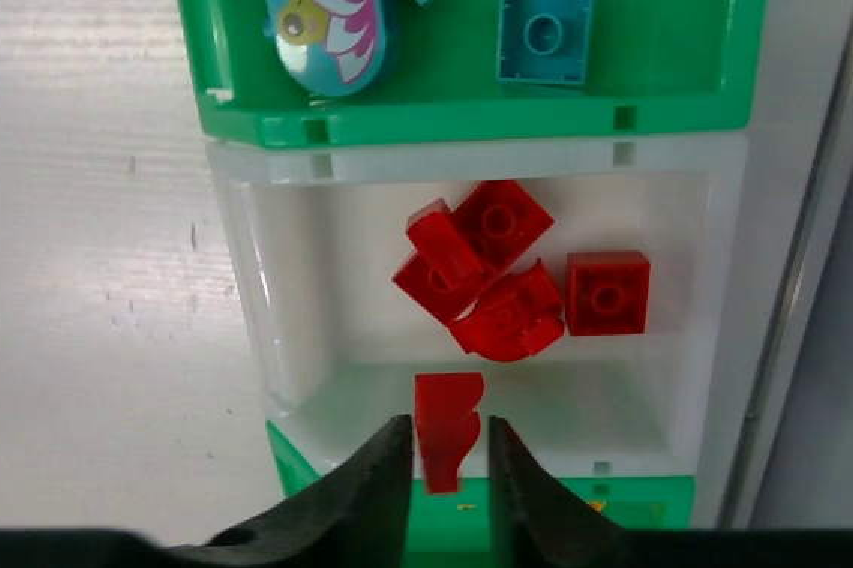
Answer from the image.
Measured sideways from the fingers, the position of the green container located at <672, 68> is 0.074m right.
The approach depth from the fingertips to the green container located at <672, 68> is about 0.123m.
